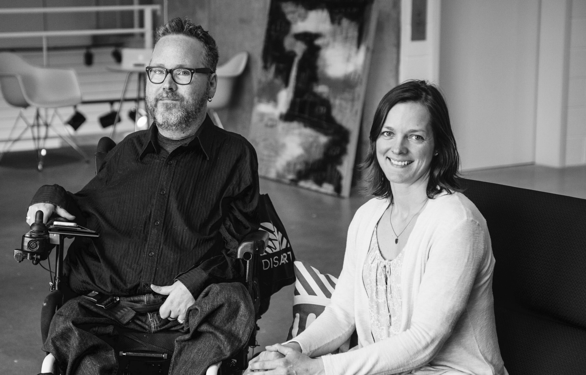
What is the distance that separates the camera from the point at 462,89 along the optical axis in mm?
6520

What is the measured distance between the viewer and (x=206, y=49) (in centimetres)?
236

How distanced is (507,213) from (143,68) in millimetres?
5700

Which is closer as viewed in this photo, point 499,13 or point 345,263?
point 345,263

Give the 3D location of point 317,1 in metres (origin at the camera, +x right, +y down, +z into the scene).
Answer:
(0.22, -1.62, 6.21)

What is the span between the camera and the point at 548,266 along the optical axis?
72.9 inches

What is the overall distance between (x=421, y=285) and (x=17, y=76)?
6.17 m

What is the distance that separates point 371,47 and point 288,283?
11.9ft

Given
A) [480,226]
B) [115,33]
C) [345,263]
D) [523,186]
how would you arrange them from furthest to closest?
1. [115,33]
2. [523,186]
3. [345,263]
4. [480,226]

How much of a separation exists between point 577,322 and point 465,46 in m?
5.03

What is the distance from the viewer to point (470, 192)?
2.08m

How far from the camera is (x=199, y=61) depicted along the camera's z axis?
7.63 feet

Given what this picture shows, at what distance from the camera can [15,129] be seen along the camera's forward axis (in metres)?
9.00

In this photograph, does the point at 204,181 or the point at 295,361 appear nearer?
the point at 295,361

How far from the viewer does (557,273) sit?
1.83 metres

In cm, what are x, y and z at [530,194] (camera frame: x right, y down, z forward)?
(65, 2, 194)

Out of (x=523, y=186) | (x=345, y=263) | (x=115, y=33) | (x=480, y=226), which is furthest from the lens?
(x=115, y=33)

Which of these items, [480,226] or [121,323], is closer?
[480,226]

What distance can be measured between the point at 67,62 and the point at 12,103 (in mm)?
3138

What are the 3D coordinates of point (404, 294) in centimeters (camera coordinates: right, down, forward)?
(28, 27, 177)

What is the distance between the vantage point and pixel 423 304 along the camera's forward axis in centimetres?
168

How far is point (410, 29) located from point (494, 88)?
4.21ft

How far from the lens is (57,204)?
7.29 ft
